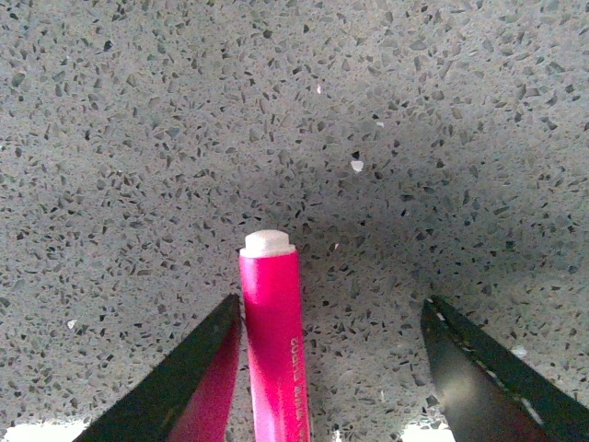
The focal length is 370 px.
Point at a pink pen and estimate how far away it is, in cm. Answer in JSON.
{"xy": [269, 260], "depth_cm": 9.5}
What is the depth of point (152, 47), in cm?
10.7
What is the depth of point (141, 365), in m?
0.11
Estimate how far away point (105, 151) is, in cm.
11.1
